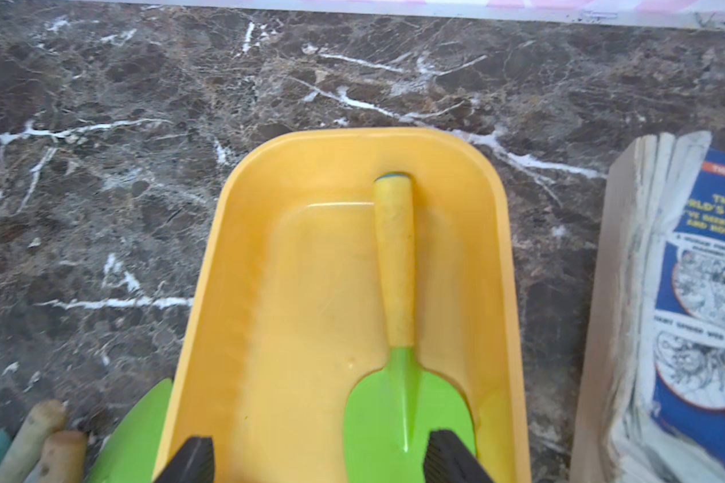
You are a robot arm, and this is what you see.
How far am I from the shovel near (395, 299), measured at the fingertips (mm)? Format: JSON
Answer:
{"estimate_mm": 151}
Follow the gripper's pointing line: does it get within 40 mm of the storage box near (242, 263)? Format: JSON
Answer:
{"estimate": false}
What forward distance along the tool axis separates the fingertips from the storage box near (242, 263) (mm)? Format: JSON
Answer:
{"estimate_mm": 156}
